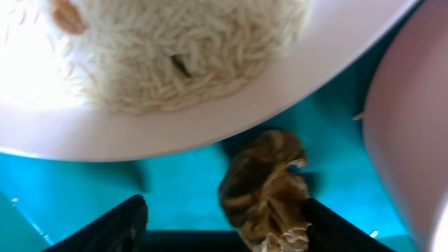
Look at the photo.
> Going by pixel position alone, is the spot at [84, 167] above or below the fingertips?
above
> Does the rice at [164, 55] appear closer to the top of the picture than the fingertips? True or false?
true
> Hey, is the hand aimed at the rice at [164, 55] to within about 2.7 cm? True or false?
false
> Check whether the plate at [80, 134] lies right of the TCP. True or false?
false
